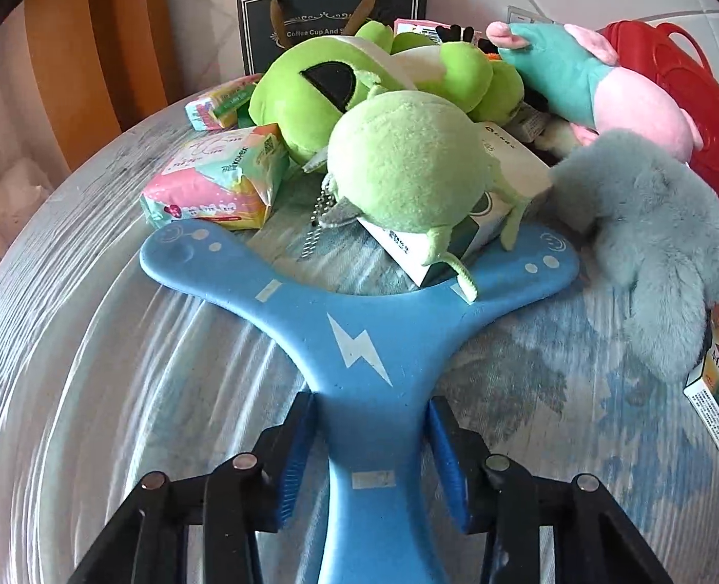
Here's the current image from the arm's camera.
Work out how far point <116, 261> is from the camera's viewpoint.
A) 184 millimetres B) 399 millimetres
A)
What is the depth value of point <459, 339>?
A) 231 millimetres B) 134 millimetres
B)
Can you tell how far point <289, 327> is from the camera?
A) 78 millimetres B) 133 millimetres C) 226 millimetres
B)
In this image, is point <298, 342> over 300 millimetres away from the camera?
A) No B) Yes
A)
Could you work out the distance between point <116, 261> and point <154, 433>?
A) 73 millimetres B) 143 millimetres
B)
i need the depth for point <252, 291>
A) 94 millimetres B) 224 millimetres C) 61 millimetres D) 145 millimetres
D)
Is the gap between the camera and point <487, 310> smaller than 70 millimetres?
A) No B) Yes
A)
distance from camera to point <154, 433>?
A) 113 millimetres B) 30 millimetres C) 15 millimetres D) 58 millimetres
A)
